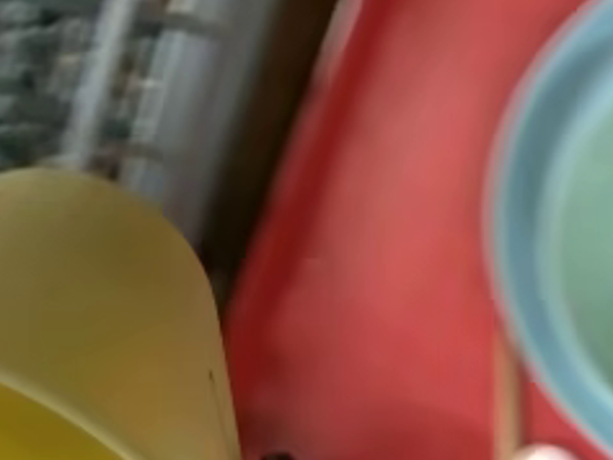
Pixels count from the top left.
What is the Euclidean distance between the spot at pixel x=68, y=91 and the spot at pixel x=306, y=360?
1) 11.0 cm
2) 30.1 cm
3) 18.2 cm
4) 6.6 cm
3
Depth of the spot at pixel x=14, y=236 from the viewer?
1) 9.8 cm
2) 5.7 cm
1
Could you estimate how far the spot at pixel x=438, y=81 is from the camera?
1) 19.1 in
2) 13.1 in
2
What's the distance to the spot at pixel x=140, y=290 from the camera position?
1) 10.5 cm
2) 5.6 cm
1
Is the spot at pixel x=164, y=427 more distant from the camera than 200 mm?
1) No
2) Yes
1
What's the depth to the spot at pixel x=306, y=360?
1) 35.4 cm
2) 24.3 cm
1
